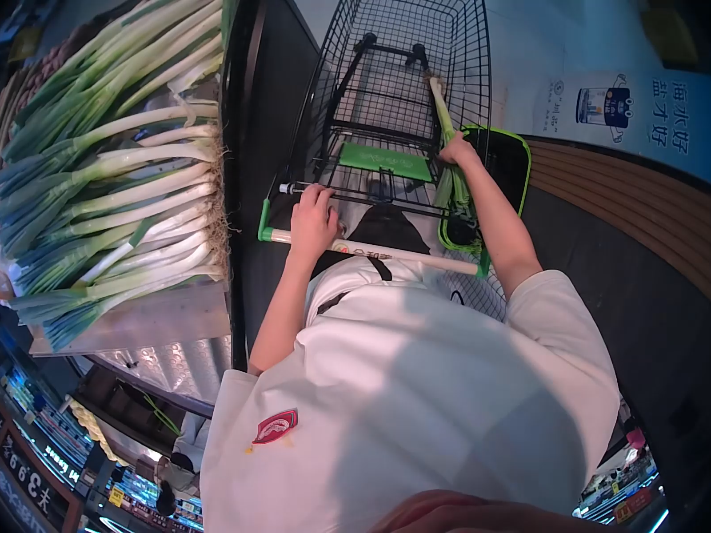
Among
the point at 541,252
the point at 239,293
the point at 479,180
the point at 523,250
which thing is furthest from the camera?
the point at 541,252

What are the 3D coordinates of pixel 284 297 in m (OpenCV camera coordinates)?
(-0.129, 0.058, 0.487)

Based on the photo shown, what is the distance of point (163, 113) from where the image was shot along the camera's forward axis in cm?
37.3

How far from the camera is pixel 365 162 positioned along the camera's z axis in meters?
0.719

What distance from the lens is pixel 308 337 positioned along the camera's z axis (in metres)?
0.432

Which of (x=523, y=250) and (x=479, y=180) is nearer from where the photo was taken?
(x=523, y=250)

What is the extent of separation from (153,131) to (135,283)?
344 millimetres

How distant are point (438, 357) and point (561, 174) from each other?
3.145ft

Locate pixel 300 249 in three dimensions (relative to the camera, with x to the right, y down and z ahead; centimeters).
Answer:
(-10.4, -3.2, 50.8)

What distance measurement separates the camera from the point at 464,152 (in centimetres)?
50.1

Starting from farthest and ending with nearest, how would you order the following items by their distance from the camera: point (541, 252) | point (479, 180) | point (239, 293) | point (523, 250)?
1. point (541, 252)
2. point (239, 293)
3. point (479, 180)
4. point (523, 250)

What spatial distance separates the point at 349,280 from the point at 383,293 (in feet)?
0.345

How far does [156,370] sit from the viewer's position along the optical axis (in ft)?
2.233

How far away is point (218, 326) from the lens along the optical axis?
2.380 feet

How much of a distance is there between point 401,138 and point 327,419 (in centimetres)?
98.0

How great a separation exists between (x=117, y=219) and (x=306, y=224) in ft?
1.381

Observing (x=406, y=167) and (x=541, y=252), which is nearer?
(x=406, y=167)

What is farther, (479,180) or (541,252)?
(541,252)

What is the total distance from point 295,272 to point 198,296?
0.357 meters

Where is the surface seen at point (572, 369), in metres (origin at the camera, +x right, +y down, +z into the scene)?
(0.201, 0.095, 0.178)

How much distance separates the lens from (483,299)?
1.080 metres

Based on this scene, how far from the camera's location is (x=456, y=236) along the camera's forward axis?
120.2cm

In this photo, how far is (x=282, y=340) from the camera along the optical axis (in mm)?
456
